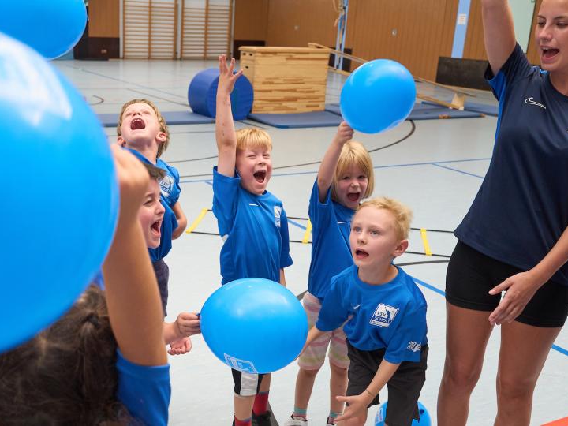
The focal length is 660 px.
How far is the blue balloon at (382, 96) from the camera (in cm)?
233.0
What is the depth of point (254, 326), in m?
1.623
